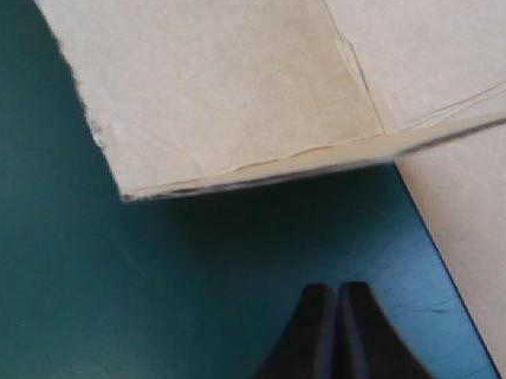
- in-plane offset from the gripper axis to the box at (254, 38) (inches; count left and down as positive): [+1.1, -1.7]
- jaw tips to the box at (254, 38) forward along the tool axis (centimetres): 11.4
